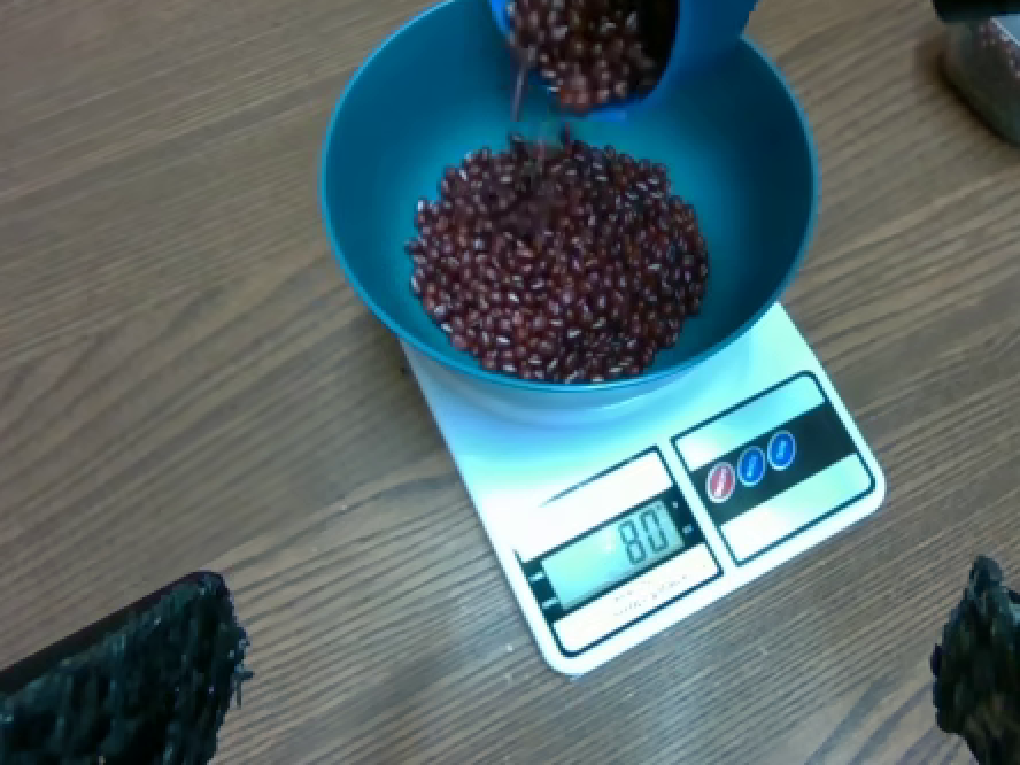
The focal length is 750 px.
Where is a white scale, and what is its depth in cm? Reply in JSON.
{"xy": [651, 492], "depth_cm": 29.0}
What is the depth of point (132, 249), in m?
0.34
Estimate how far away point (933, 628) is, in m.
0.29
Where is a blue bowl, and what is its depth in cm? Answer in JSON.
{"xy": [426, 99], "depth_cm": 28.9}
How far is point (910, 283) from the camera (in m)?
0.35
